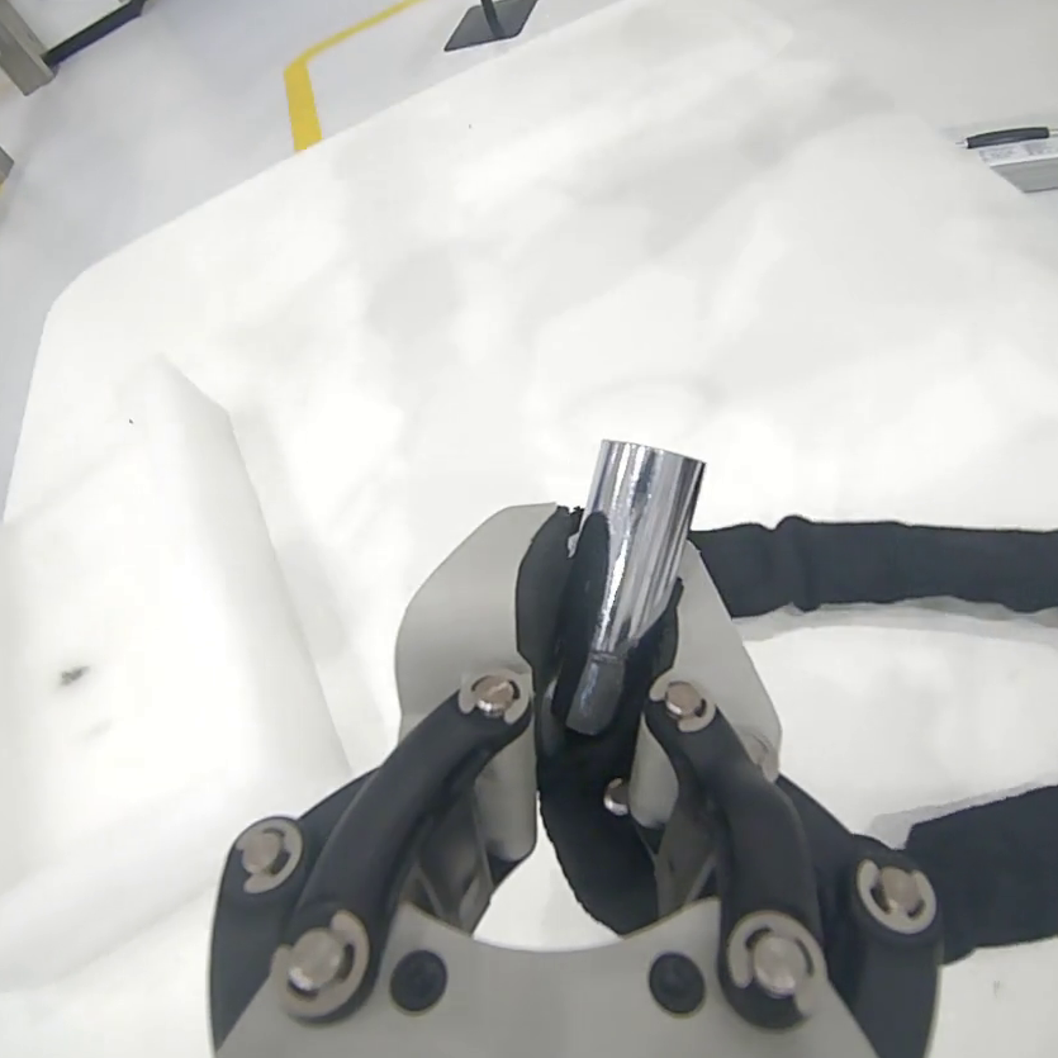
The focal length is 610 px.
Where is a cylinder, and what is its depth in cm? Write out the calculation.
Location: (644, 490)
Endpoints: (580, 732), (655, 449)
Apparent size = sqrt((655 - 580)^2 + (732 - 449)^2) = 293 px
Real size: about 5.1 cm
Distance = focal length * real size / apparent size = 610 * 5.1 / 293 = 10.6 cm
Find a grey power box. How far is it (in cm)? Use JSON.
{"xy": [1032, 152], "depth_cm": 101.5}
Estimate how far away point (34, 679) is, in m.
0.283
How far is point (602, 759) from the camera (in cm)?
10.8
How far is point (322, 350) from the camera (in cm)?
36.3
